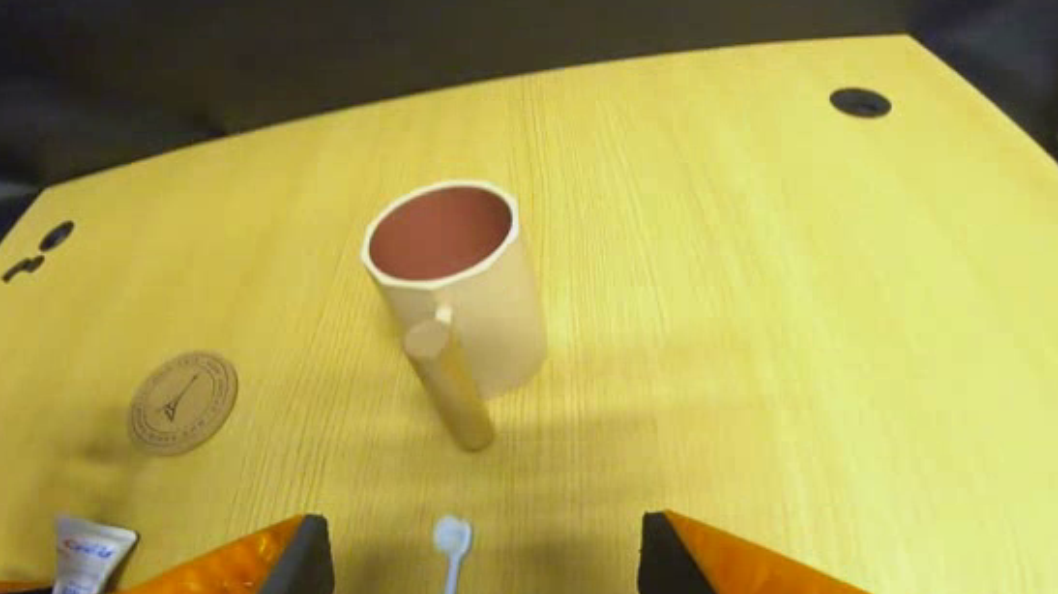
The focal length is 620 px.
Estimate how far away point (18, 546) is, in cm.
29.6
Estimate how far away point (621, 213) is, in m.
0.404
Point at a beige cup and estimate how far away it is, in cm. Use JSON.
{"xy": [441, 246], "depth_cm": 32.8}
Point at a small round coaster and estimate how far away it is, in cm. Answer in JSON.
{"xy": [192, 387], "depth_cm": 37.9}
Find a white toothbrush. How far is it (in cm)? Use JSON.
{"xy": [449, 536], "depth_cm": 26.0}
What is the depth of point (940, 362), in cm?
25.0
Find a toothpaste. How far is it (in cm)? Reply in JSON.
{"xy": [97, 542], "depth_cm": 28.4}
